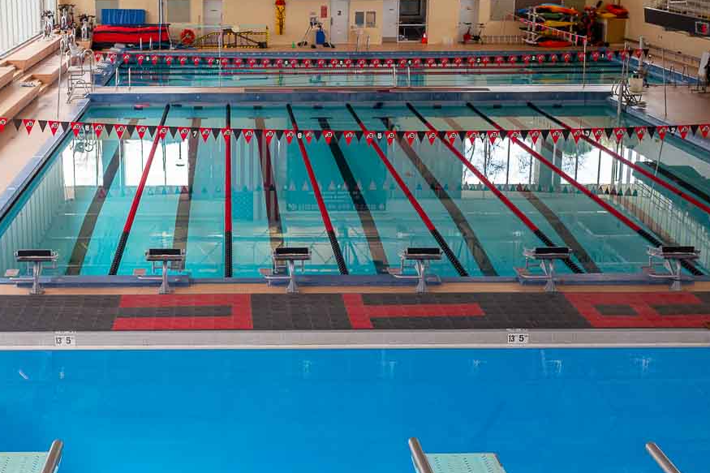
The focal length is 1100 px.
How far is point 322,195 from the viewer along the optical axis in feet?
55.3

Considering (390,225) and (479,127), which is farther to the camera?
(479,127)

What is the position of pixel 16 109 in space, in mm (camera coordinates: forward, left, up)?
(22344, 7071, 2669)

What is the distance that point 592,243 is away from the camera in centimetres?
1444

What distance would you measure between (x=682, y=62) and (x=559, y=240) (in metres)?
18.4

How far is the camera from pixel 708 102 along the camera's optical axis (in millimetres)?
25187

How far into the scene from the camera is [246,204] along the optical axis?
1612 cm

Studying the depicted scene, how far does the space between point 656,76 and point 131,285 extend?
21779 millimetres

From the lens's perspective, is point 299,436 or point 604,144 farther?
point 604,144

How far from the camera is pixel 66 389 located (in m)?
9.30

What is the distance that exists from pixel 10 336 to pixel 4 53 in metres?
21.5

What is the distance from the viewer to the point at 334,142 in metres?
20.9

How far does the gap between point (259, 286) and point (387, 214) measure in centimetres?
416

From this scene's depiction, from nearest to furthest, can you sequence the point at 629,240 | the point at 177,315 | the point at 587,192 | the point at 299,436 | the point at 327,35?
1. the point at 299,436
2. the point at 177,315
3. the point at 629,240
4. the point at 587,192
5. the point at 327,35

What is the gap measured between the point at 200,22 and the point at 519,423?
2966 centimetres

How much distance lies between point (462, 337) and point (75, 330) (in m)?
3.71

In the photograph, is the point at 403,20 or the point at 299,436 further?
the point at 403,20

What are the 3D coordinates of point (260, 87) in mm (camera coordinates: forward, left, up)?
(25817, 2234, 3524)

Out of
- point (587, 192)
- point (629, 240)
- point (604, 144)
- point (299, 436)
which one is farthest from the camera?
point (604, 144)

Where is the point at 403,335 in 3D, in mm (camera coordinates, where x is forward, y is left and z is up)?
(10566, -446, -938)

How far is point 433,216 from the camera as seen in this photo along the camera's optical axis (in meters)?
15.6

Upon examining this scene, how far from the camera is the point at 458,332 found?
35.0 feet

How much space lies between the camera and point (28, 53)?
3035 centimetres
